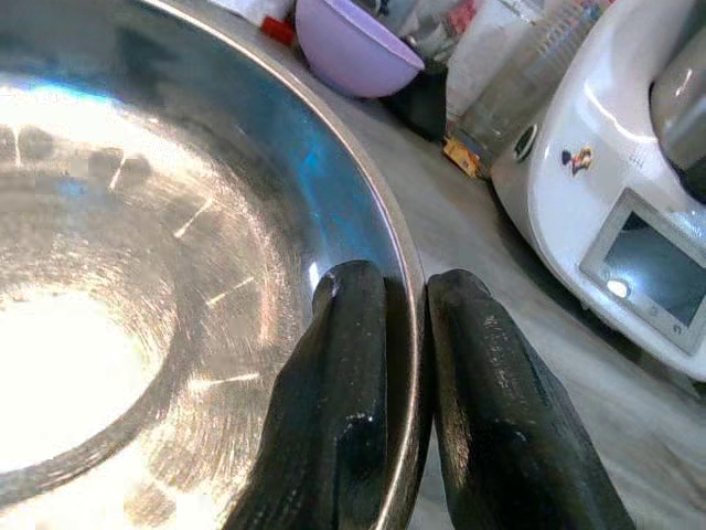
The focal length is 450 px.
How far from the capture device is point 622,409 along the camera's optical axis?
28.4cm

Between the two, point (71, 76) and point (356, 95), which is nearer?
point (71, 76)

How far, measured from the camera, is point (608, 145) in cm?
37.3

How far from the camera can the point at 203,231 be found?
136mm

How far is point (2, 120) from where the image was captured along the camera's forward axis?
0.394 ft

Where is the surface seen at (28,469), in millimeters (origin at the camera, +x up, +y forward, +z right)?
(-41, 88, -64)

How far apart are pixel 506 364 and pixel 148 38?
0.121m

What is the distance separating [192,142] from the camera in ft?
0.453

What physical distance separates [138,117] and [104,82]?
12mm

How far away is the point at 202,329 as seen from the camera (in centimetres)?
12.0

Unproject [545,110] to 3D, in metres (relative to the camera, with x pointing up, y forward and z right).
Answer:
(0.143, 0.429, 0.185)

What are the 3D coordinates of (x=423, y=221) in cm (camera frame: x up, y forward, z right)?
(2.8, 32.4, 5.0)

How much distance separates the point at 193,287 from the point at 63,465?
0.167 ft

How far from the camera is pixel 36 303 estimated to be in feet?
0.347

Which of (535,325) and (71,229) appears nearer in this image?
(71,229)

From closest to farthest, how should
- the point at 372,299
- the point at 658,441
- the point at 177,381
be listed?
1. the point at 372,299
2. the point at 177,381
3. the point at 658,441

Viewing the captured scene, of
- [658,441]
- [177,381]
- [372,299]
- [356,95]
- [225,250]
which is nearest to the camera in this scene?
[372,299]

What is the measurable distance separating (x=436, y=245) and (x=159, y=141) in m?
0.208

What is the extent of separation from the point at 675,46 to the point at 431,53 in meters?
0.242

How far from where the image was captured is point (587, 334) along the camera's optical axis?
1.153ft

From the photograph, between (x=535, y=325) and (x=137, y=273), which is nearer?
(x=137, y=273)

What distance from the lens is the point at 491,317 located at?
0.245 feet

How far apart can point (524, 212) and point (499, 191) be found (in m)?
0.097
